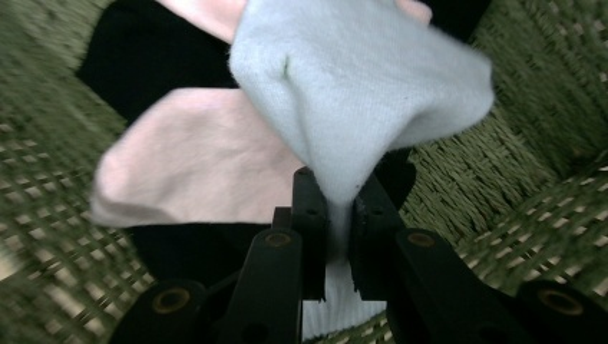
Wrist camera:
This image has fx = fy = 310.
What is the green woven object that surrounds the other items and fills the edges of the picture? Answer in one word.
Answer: Basket
Let me know the depth of the point seen at (x=135, y=49).
Answer: 16.6 cm
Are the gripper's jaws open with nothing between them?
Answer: No, they are closed on a piece of pale fabric.
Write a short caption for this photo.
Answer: Robot gripper pinching a pale sock
